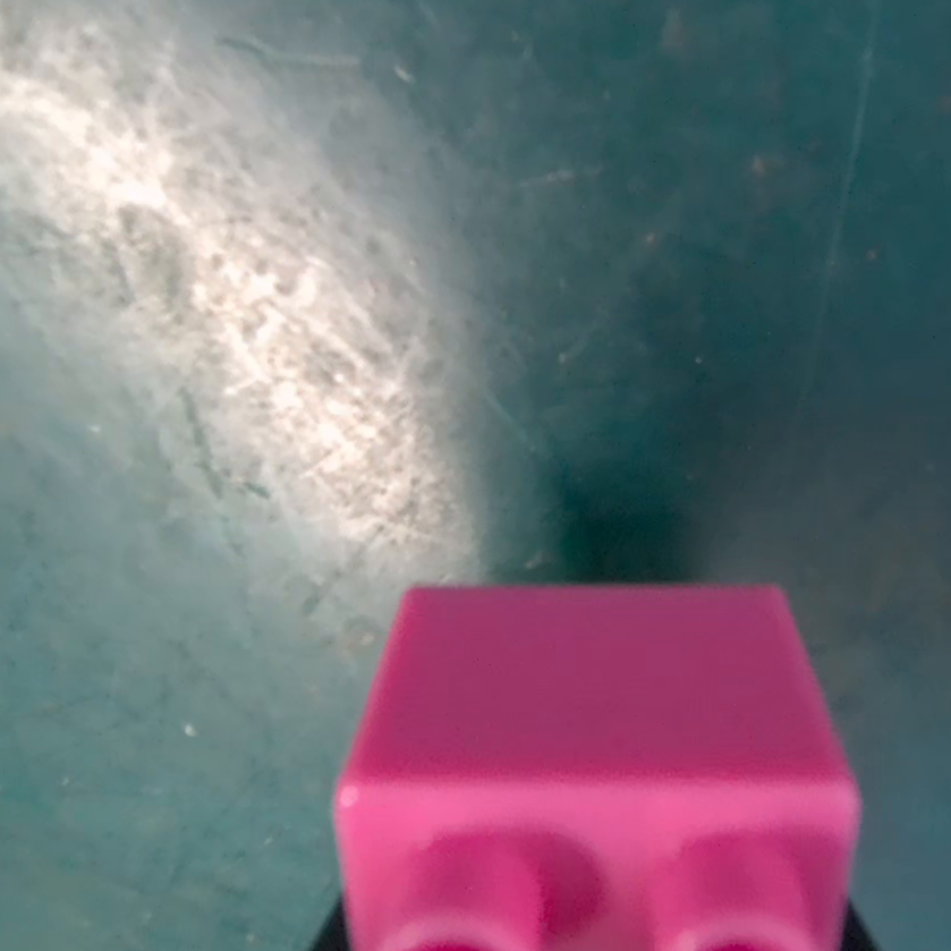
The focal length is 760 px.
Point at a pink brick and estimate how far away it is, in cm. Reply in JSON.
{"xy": [600, 803], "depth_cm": 6.1}
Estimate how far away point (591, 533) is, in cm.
10.6
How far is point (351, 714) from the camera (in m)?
0.12
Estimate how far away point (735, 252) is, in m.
0.09
